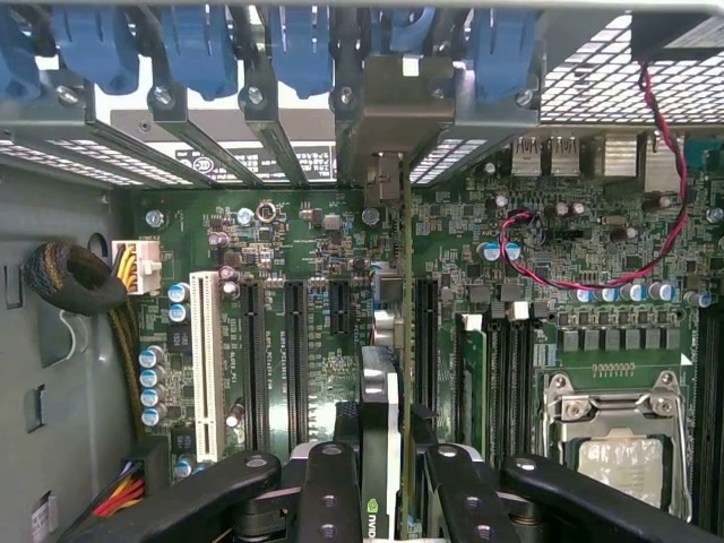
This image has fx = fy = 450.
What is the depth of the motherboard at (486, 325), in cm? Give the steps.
Physical size ≈ 27.7 cm
Edge pixels: (139, 299), (706, 343)
Size in pixels = √((706 − 139)² + (343 − 299)²) = 569 px
Depth = focal length × physical size / size in pixels = 450 × 27.7 / 569 = 21.9 cm
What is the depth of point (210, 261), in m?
0.208
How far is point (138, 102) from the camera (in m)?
0.100
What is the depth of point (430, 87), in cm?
9.8
